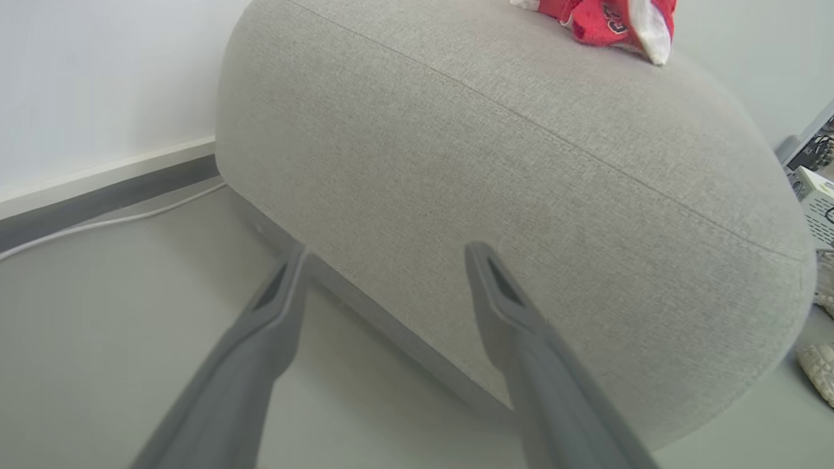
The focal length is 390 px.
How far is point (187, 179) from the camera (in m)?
0.618
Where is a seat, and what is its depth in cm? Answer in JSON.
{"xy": [506, 162], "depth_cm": 27.2}
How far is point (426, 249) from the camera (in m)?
0.318
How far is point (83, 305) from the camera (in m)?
0.419
